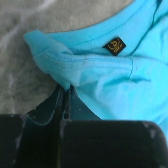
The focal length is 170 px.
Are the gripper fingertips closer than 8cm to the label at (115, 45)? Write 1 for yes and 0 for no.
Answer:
1
